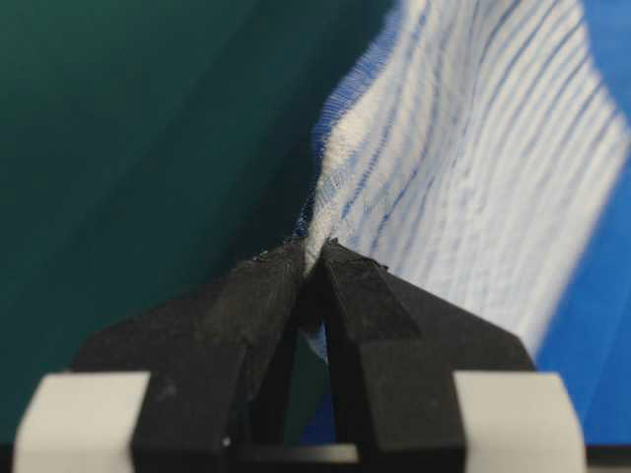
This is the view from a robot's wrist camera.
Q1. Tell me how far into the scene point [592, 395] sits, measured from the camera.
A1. roughly 328 mm

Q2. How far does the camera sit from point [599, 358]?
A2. roughly 341 mm

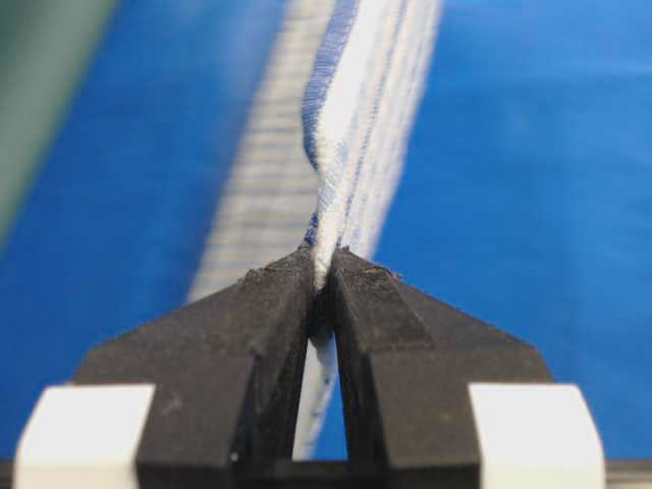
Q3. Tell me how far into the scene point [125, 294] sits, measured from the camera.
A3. roughly 351 mm

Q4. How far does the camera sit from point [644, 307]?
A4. roughly 262 mm

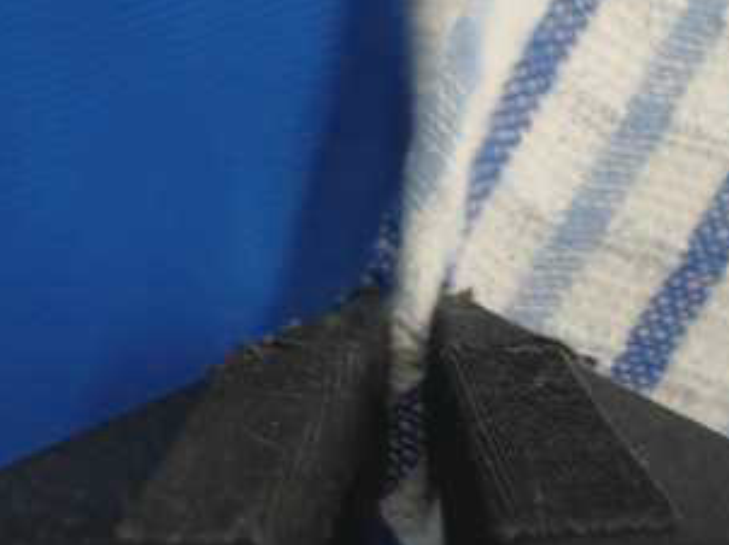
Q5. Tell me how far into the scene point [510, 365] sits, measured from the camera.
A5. roughly 122 mm

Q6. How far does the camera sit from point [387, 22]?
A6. roughly 154 mm

